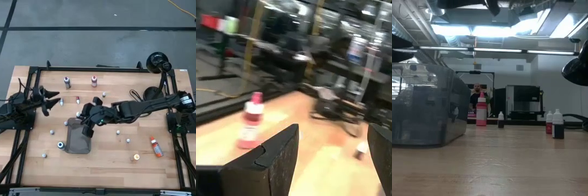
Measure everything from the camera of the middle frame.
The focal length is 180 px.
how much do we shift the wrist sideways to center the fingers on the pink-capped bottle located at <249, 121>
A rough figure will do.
Left by 13 centimeters.
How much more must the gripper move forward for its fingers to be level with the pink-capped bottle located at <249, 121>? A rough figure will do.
21 centimeters.
